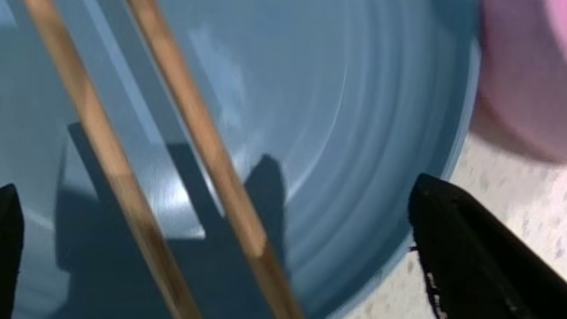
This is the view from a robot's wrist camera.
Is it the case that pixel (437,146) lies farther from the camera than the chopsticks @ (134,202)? Yes.
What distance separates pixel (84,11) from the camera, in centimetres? 18.6 centimetres.
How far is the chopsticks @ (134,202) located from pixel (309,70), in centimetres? 7.6 centimetres.
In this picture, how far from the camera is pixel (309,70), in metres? 0.201 metres.
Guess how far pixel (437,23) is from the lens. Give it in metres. 0.195 metres.
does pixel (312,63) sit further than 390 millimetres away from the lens No.
